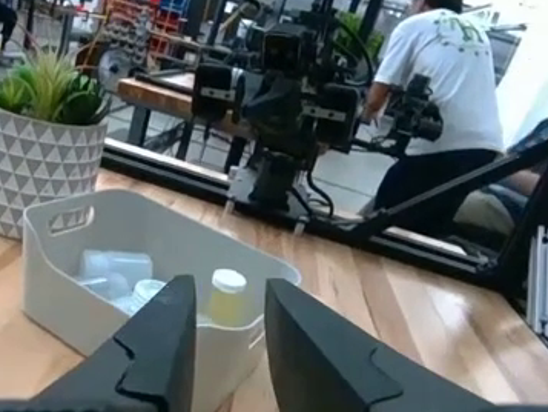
point column 488, row 352 depth:
578 millimeters
point column 444, row 305 depth:
669 millimeters
point column 510, row 332 depth:
652 millimeters
